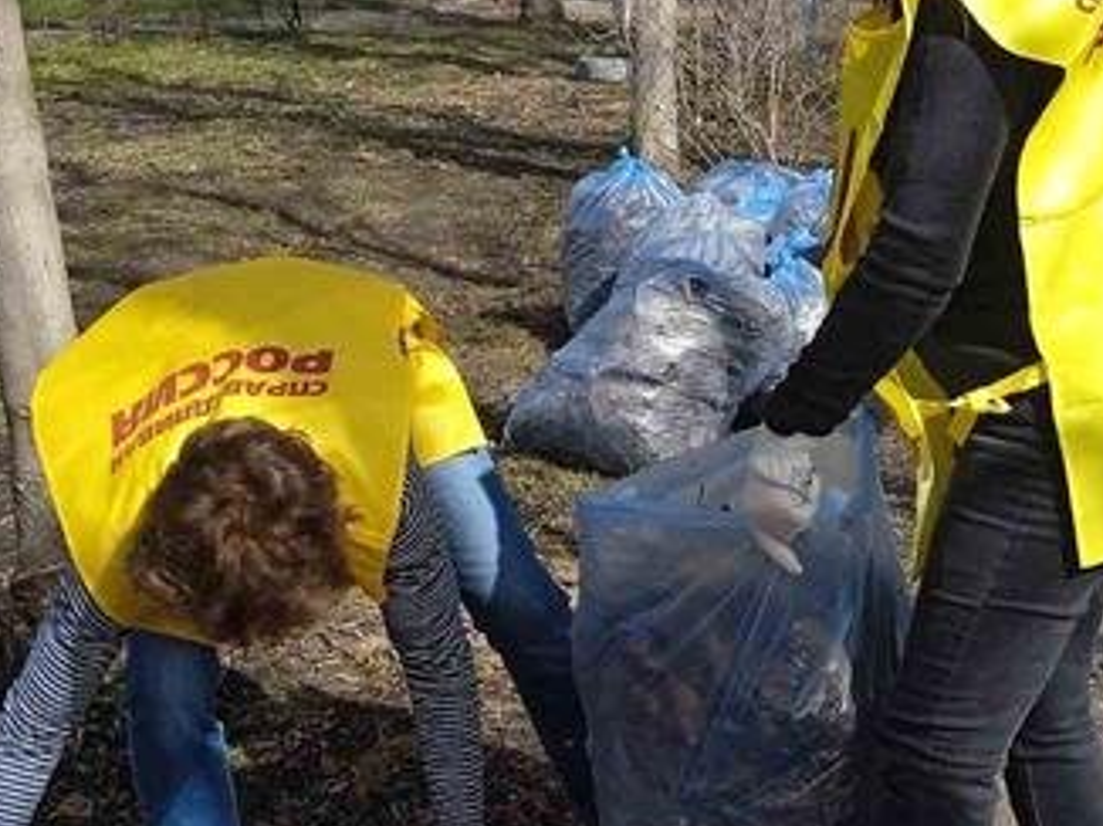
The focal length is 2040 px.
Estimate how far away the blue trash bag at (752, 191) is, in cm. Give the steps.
Edge pixels: (698, 179), (784, 219)
Real size ≈ 27.0 cm
Size in pixels = √((784 − 698)² + (219 − 179)²) = 95 px
Depth = focal length × real size ÷ size in pixels = 2040 × 27.0 ÷ 95 = 579.8 cm
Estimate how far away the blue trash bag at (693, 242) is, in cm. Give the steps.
Edge pixels: (623, 260), (768, 259)
Real size ≈ 36.0 cm
Size in pixels = √((768 − 623)² + (260 − 259)²) = 145 px
Depth = focal length × real size ÷ size in pixels = 2040 × 36.0 ÷ 145 = 506.5 cm
